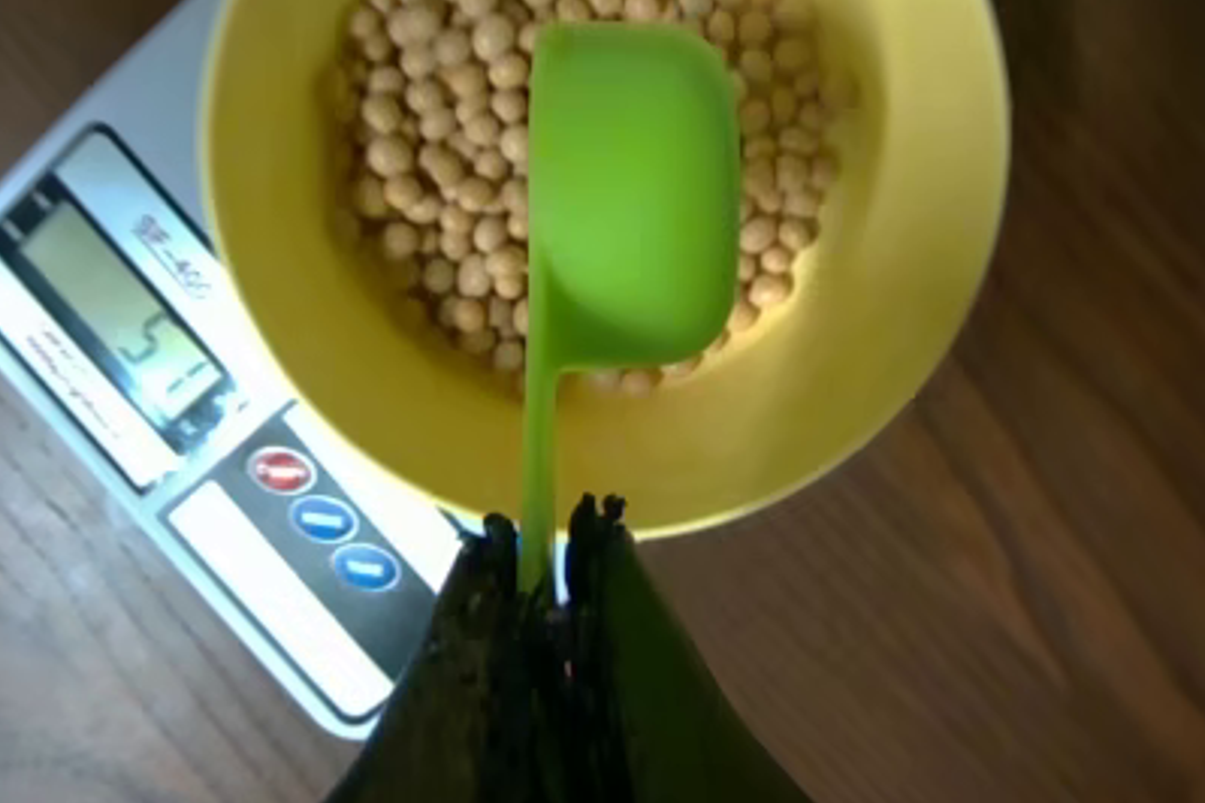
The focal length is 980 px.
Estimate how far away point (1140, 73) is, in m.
0.22
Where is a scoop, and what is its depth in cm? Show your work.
Location: (632, 110)
Endpoints: (528, 306), (724, 310)
Size in the image = √((724 - 528)² + (310 - 306)²) = 196 px
Actual size ≈ 2.2 cm
Depth = focal length × actual size / size in the image = 980 × 2.2 / 196 = 11.0 cm
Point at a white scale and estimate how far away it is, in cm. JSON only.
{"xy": [77, 270], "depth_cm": 21.5}
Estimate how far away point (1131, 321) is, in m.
0.23
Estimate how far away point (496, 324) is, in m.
0.18
